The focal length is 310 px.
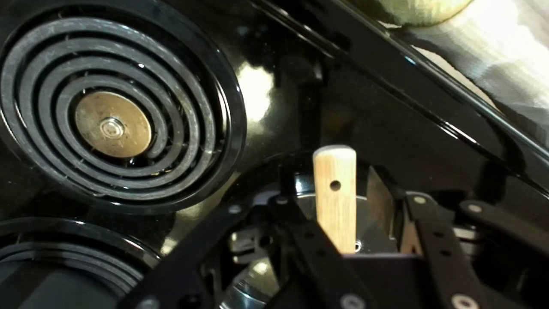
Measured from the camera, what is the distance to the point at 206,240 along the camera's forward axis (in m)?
0.107

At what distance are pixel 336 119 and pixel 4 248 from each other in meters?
0.323

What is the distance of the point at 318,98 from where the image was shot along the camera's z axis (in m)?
0.233

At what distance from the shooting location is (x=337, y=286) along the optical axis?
74 millimetres

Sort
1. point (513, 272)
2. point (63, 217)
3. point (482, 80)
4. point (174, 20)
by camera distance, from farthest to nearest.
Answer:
point (482, 80), point (63, 217), point (174, 20), point (513, 272)

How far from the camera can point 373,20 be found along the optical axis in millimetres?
209

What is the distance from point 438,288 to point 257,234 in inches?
1.97

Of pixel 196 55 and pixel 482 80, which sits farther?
pixel 482 80

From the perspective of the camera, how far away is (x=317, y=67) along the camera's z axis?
0.723 feet

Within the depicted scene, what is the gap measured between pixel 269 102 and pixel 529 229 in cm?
16.8

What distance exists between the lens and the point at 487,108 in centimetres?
24.0

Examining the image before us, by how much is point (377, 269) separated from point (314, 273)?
0.023 m

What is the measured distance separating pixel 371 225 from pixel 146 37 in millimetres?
218

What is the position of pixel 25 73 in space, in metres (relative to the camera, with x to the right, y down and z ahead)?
(-0.166, -0.054, 0.209)

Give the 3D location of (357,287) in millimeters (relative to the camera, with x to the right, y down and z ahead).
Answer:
(19, 31, 74)

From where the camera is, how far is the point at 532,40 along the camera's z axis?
277 mm

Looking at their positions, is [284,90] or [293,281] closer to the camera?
[293,281]

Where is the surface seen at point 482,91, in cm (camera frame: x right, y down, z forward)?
(22.8, -7.1, 34.8)

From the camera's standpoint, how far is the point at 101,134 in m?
0.231

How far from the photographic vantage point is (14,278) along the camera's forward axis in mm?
271

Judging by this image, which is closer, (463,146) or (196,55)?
(196,55)

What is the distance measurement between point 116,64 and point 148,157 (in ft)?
0.235

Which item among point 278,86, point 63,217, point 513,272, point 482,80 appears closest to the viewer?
point 513,272
